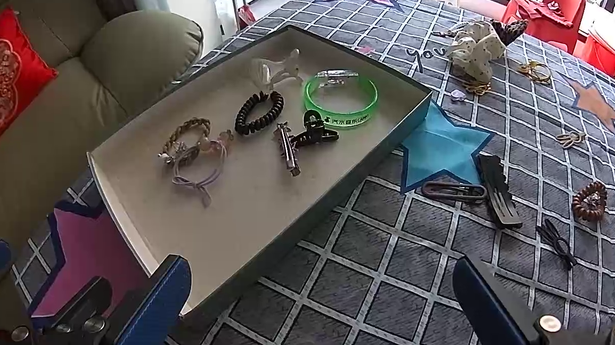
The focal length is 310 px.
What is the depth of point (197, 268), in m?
0.22
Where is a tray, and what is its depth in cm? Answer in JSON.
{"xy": [259, 211], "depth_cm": 24.6}
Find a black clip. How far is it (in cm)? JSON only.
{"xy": [316, 133], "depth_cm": 27.5}
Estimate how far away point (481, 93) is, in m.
0.34
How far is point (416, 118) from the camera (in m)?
0.29
